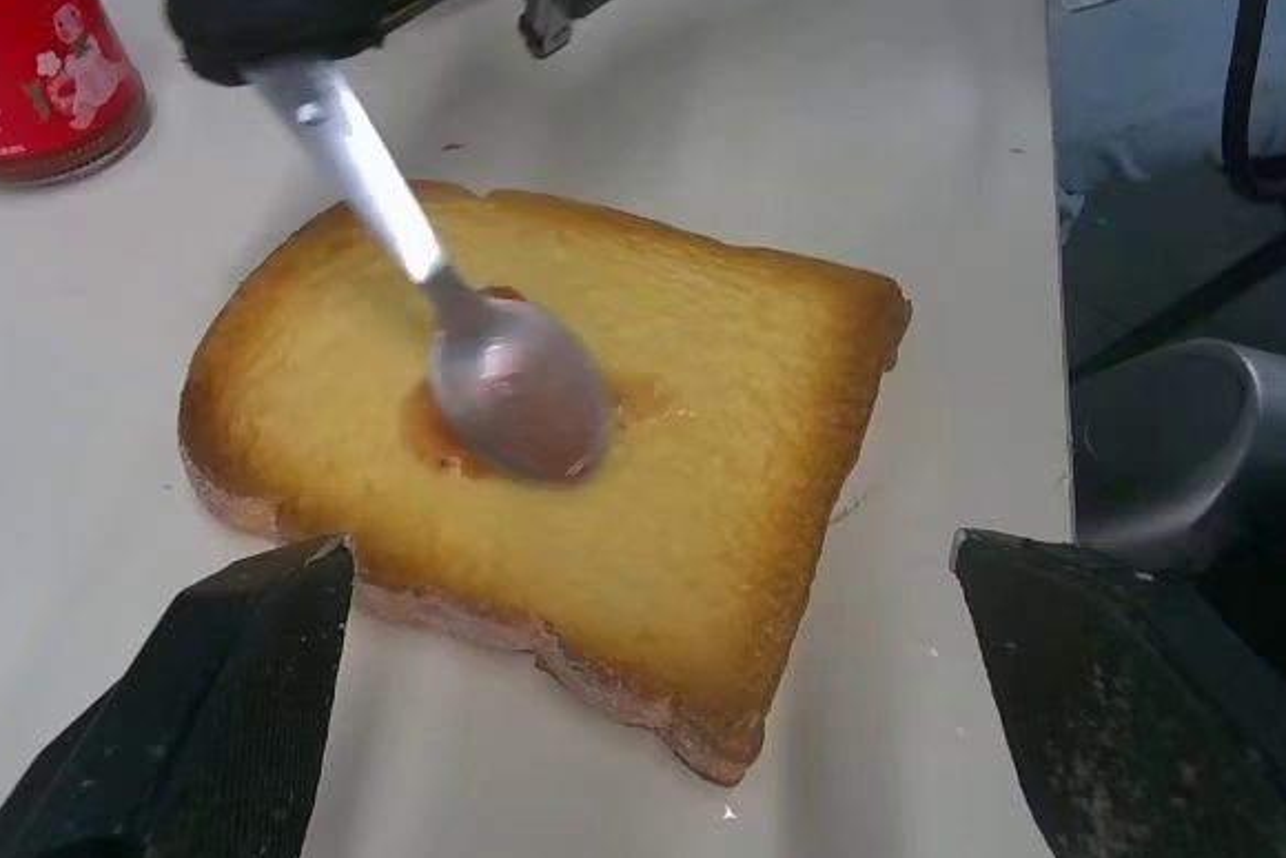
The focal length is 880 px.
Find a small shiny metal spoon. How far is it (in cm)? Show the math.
Position in the image: (517, 384)
Edge pixels: (322, 61), (573, 479)
Span in the image = √((573 − 322)² + (479 − 61)²) = 488 px
Physical span ≈ 9.2 cm
Depth = focal length × physical span ÷ span in the image = 880 × 9.2 ÷ 488 = 16.6 cm
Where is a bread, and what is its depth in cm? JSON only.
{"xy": [650, 584], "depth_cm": 14.7}
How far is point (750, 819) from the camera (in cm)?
14.1
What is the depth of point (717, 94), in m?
0.253
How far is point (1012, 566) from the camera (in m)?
0.091
